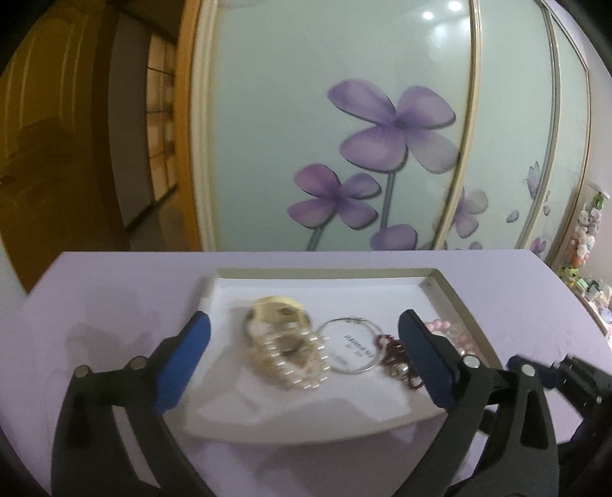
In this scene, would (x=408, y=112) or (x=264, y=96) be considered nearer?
(x=264, y=96)

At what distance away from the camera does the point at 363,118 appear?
545 mm

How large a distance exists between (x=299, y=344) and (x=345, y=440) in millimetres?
94

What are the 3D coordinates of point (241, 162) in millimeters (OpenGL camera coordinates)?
(-167, 229, -574)

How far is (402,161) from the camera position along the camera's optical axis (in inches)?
24.55

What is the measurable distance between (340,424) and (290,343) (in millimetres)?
86

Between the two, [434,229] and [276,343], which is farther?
[434,229]

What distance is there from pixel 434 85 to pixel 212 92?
0.62m

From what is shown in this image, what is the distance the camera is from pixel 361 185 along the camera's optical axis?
656 millimetres

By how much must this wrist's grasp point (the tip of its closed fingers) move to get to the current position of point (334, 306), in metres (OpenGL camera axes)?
(0.033, -0.030, -0.131)

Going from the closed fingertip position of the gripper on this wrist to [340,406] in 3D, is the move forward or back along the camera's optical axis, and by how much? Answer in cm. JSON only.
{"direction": "forward", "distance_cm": 3.1}

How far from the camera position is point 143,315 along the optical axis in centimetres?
21.6

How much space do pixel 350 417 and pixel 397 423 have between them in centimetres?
3.9

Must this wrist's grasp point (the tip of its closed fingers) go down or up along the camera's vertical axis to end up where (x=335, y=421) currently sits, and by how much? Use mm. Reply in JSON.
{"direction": "down", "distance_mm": 103}

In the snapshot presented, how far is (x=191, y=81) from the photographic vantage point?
1.375 feet

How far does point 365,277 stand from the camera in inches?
11.37

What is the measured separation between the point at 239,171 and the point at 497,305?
0.65 meters

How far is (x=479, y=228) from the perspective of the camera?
863mm

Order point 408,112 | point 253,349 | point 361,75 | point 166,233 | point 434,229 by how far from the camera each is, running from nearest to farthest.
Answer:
point 253,349, point 361,75, point 408,112, point 434,229, point 166,233

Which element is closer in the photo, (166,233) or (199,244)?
(199,244)

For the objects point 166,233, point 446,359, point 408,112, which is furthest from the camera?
point 166,233

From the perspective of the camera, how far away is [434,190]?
69.1 cm

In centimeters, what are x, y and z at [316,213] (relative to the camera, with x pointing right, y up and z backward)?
(3.3, 10.6, -68.7)

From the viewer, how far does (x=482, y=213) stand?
0.82m

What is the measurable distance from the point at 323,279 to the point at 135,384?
0.24 m

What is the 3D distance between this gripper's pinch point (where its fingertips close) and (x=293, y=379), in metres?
0.07

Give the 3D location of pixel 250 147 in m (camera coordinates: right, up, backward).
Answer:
(-0.141, 0.263, -0.555)
